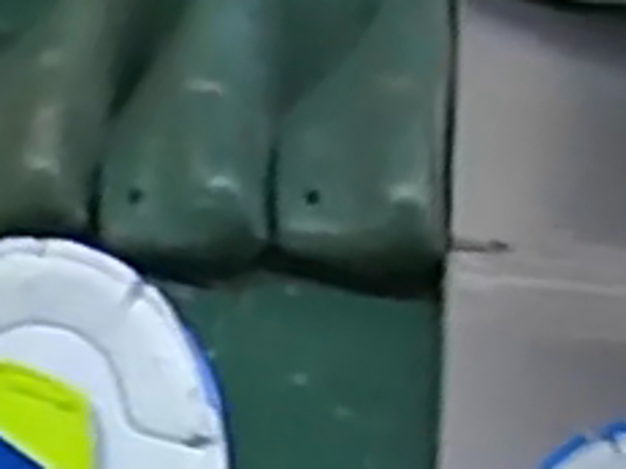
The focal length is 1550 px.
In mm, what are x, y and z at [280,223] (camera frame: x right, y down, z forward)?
(-17, -6, 791)

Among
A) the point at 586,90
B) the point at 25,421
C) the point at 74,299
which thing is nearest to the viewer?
the point at 25,421

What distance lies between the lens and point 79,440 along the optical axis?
26.97 inches

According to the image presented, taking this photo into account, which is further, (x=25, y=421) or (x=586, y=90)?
(x=586, y=90)

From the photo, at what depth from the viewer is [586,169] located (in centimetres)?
97.5

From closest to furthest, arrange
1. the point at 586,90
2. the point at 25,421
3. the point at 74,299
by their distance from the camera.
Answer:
the point at 25,421
the point at 74,299
the point at 586,90

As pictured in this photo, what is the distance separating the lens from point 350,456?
720mm

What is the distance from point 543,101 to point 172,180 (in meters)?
0.302

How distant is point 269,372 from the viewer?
2.478 feet

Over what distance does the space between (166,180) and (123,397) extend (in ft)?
0.390

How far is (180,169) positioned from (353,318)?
11.6cm

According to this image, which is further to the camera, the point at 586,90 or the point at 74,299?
the point at 586,90

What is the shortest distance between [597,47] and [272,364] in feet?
1.100

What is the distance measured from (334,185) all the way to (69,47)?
163 millimetres

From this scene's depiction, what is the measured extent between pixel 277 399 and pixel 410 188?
123 mm

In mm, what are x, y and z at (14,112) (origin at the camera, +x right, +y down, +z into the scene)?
(-154, -63, 795)

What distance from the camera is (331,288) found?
30.88 inches

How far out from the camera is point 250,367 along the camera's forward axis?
0.756 m

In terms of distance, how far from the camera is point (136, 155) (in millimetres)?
807

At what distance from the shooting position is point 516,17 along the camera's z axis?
3.241 ft

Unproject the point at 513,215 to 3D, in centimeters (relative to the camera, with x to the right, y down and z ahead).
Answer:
(12.9, -1.2, 100.1)

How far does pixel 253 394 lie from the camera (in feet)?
2.448
